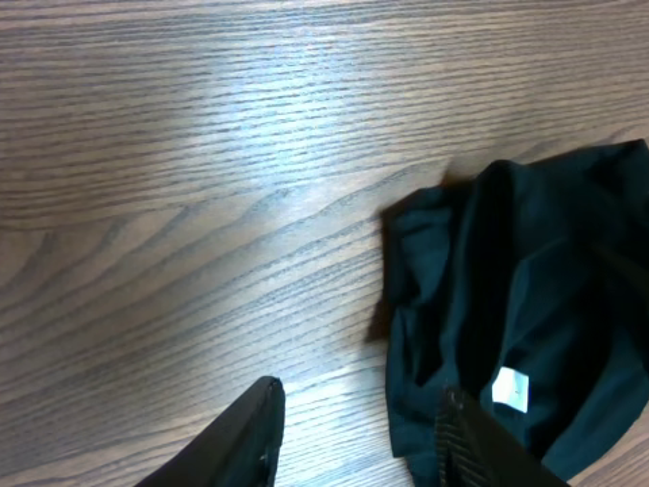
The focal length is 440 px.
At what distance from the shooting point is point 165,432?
0.26 m

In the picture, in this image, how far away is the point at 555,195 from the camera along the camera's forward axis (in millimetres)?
225

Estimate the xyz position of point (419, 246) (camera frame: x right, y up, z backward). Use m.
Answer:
(0.057, -0.002, -0.256)

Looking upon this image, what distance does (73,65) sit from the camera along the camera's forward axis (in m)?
0.21

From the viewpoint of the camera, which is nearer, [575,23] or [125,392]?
[125,392]

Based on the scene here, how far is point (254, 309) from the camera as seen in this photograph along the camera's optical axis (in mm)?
259

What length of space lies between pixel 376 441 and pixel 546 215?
0.624ft

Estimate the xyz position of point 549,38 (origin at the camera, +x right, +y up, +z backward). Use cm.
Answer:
(14.5, 13.2, -27.0)

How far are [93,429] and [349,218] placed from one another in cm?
18.4

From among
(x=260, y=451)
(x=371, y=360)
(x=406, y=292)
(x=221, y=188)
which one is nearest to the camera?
(x=260, y=451)

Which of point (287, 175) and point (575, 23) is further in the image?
point (575, 23)

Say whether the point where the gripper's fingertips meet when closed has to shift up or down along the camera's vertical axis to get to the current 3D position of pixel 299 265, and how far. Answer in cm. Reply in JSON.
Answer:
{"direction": "up", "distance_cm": 2.1}

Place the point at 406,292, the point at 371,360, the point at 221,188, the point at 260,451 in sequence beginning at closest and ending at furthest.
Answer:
the point at 260,451
the point at 221,188
the point at 406,292
the point at 371,360

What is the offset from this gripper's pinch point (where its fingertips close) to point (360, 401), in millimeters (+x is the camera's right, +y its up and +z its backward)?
(17, -71, -196)

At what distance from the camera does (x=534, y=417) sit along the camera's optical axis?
25.8cm

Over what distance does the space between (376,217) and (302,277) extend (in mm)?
58

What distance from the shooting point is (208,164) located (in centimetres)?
23.6

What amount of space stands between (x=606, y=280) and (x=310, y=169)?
16.8 cm

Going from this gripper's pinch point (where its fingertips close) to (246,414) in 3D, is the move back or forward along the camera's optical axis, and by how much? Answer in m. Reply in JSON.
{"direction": "back", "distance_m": 0.019}

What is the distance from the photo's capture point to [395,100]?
25.4 centimetres

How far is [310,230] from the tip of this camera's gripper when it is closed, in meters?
0.17

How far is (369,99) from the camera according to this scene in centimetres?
25.0

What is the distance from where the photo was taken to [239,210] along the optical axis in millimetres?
245

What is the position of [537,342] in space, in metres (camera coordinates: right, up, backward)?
(0.127, -0.059, -0.250)

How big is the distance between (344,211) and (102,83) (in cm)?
13.7

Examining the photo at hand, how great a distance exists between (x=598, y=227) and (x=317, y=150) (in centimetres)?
16.3

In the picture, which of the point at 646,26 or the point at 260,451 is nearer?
the point at 260,451
